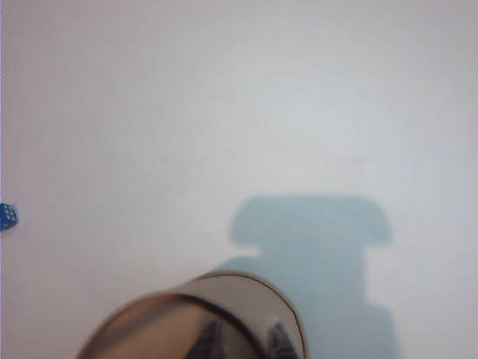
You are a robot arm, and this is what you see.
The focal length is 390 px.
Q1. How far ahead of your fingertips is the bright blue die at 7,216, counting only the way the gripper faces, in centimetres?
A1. approximately 10.3 cm

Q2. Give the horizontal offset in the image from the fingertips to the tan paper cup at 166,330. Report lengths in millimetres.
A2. left 22 mm

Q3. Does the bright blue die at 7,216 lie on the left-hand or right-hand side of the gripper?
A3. left

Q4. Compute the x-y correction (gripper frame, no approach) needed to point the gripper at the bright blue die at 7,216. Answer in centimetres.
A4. left 14.2 cm, then down 5.2 cm

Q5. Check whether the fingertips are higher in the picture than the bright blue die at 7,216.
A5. no

